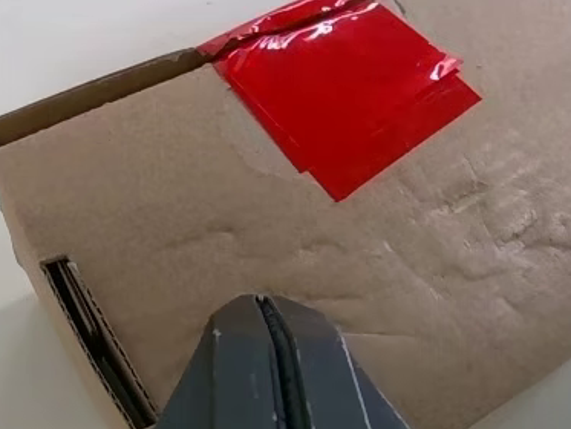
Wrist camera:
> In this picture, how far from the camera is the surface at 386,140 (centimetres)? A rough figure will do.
Roughly 12 cm
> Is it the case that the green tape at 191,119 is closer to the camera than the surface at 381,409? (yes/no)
I can't see the green tape here.
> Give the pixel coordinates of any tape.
340,75
